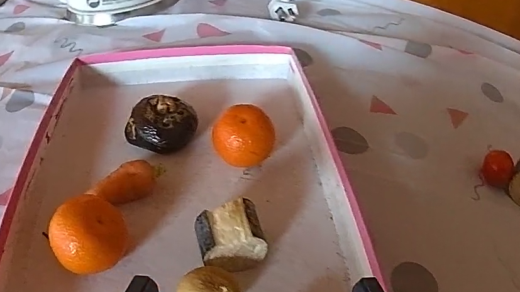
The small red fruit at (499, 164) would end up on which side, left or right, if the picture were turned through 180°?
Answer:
left
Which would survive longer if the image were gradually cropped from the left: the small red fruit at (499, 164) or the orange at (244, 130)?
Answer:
the small red fruit
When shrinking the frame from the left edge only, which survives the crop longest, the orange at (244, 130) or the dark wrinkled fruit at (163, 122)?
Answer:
the orange
